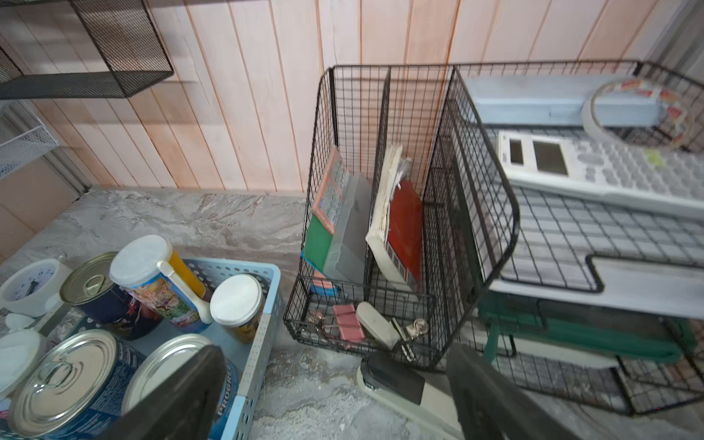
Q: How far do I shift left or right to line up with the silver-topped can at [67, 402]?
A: 0.254 m left
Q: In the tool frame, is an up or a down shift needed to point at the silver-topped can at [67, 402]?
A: down
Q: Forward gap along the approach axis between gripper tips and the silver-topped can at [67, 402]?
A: 0.068 m
